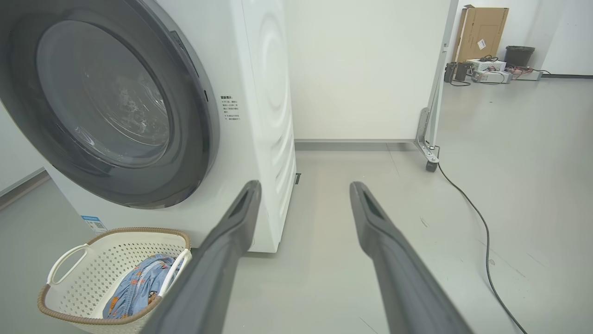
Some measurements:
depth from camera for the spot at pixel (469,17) 2190 millimetres.
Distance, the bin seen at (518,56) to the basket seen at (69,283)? 3522 millimetres.
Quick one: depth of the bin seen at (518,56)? 2128 millimetres.
